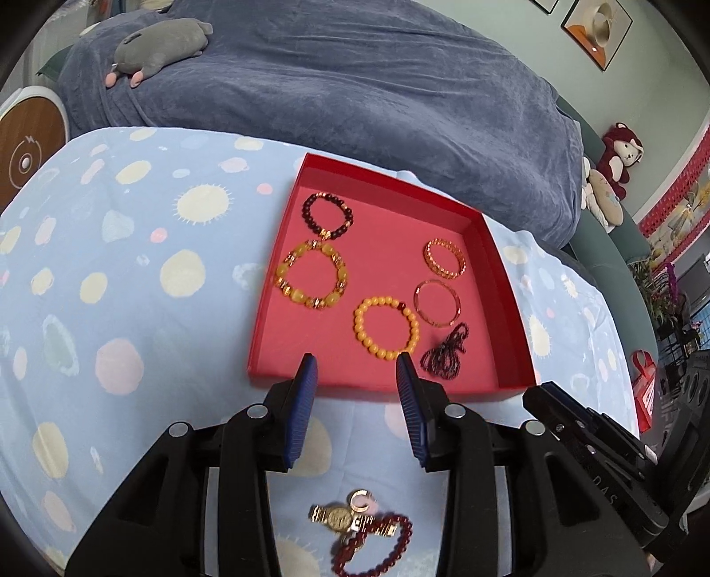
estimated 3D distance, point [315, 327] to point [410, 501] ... 6 inches
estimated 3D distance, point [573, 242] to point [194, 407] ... 57 inches
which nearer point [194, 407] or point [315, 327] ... point [194, 407]
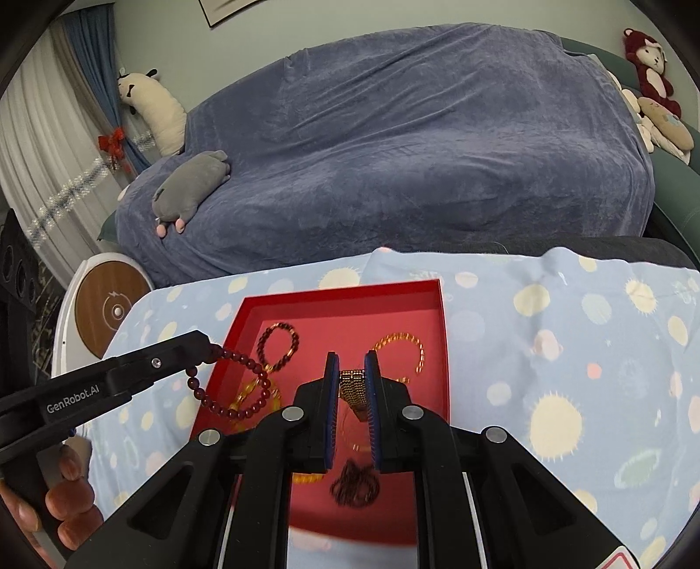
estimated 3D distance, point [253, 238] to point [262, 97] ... 32 inches
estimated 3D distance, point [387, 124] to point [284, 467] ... 43 inches
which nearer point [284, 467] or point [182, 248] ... point [284, 467]
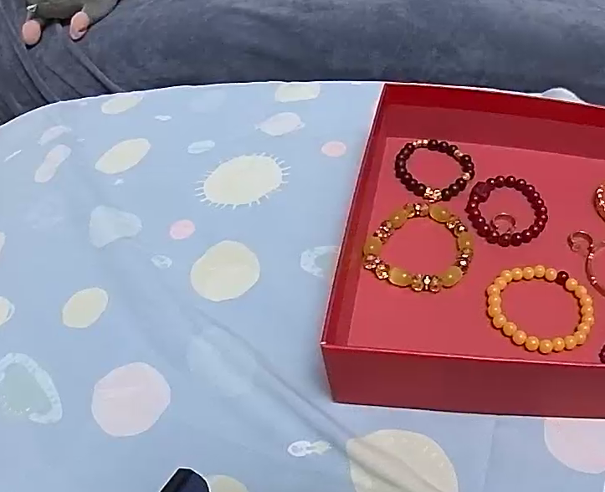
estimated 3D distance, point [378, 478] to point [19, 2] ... 48 inches
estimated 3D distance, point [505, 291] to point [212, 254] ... 7 inches
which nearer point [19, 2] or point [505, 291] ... point [505, 291]
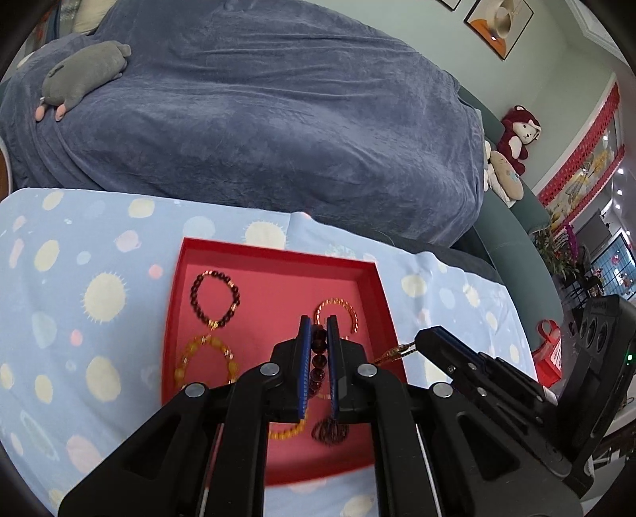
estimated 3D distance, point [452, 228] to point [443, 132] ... 20 inches
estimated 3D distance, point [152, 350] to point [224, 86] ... 37 inches
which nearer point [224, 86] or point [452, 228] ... point [224, 86]
